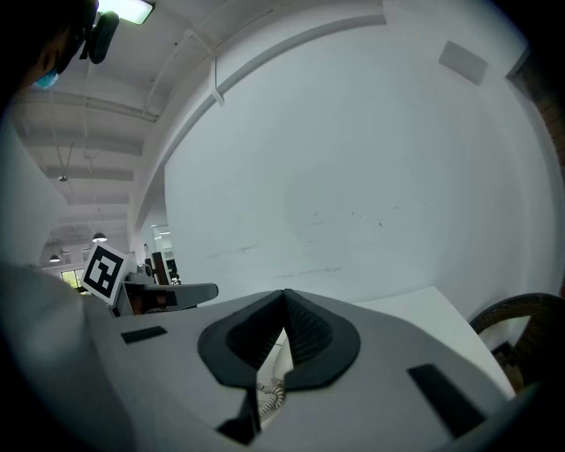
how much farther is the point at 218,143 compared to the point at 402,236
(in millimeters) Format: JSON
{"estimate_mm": 356}
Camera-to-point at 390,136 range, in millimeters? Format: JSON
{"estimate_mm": 342}
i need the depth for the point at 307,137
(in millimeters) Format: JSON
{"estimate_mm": 475}
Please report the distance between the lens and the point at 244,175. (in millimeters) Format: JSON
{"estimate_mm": 621}
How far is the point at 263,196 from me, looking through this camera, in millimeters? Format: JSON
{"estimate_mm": 576}
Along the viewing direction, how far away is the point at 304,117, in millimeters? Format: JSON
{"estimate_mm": 474}
